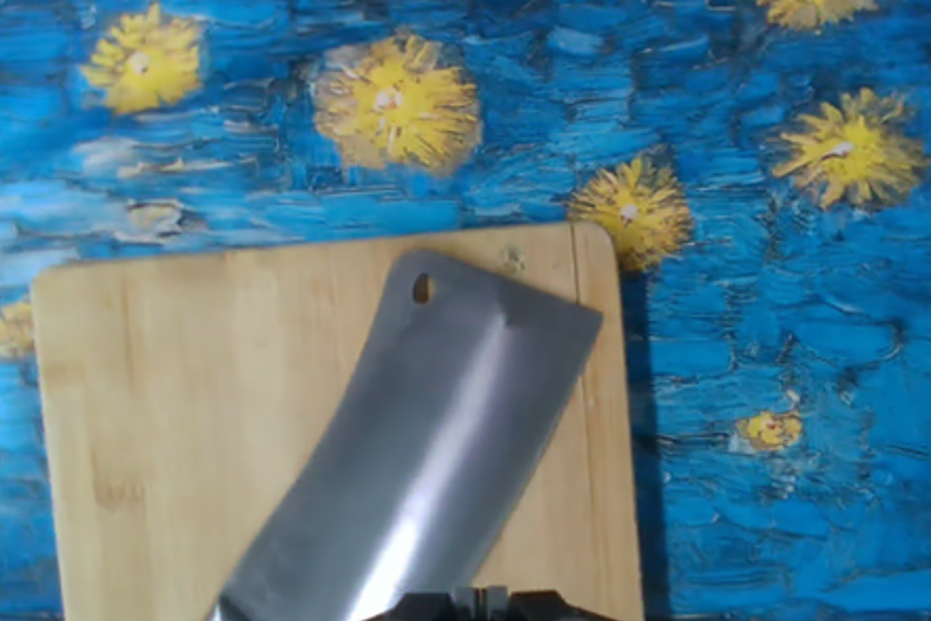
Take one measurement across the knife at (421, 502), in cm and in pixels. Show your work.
Physical span ~ 8.2 cm
Edges: (317, 446), (494, 541)
Span in pixels = sqrt((494 - 317)**2 + (541 - 446)**2) = 201 px
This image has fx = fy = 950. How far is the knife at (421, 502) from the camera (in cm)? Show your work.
Distance = focal length * physical span / span in pixels = 950 * 8.2 / 201 = 38.8 cm
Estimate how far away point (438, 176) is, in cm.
39.6
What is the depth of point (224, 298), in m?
0.384
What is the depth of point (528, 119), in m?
0.394
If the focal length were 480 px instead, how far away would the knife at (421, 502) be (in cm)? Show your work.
Distance = focal length * physical span / span in pixels = 480 * 8.2 / 201 = 19.6 cm
